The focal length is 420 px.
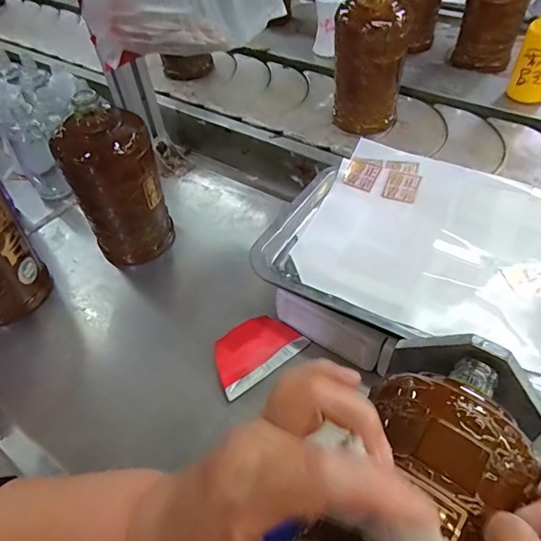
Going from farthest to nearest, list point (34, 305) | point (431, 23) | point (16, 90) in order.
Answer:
point (431, 23), point (16, 90), point (34, 305)

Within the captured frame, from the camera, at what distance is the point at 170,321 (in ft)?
1.68

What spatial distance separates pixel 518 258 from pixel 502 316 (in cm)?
7.2

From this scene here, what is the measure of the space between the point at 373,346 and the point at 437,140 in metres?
0.36

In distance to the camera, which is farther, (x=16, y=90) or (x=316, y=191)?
(x=16, y=90)

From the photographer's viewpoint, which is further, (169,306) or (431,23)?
(431,23)

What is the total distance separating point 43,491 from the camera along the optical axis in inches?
8.82

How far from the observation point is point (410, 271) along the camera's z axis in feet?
1.29

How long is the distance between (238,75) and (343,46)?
25.2 cm

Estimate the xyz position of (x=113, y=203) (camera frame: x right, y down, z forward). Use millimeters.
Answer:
(-157, -67, 425)

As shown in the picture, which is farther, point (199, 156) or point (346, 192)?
point (199, 156)

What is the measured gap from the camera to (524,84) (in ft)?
1.88

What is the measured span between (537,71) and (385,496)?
0.62 m

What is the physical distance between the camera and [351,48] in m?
0.53

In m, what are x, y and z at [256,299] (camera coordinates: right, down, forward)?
(-0.018, 0.037, 0.543)

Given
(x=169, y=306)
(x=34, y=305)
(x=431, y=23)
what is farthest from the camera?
(x=431, y=23)

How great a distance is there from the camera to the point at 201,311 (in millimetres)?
525

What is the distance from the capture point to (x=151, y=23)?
420mm

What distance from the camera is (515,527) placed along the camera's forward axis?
172 millimetres

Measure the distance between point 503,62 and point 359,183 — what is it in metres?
0.40

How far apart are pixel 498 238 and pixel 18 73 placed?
66.8 cm

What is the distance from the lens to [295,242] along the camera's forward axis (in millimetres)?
425

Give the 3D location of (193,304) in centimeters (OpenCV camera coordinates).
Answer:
(-9.4, 4.2, 51.8)
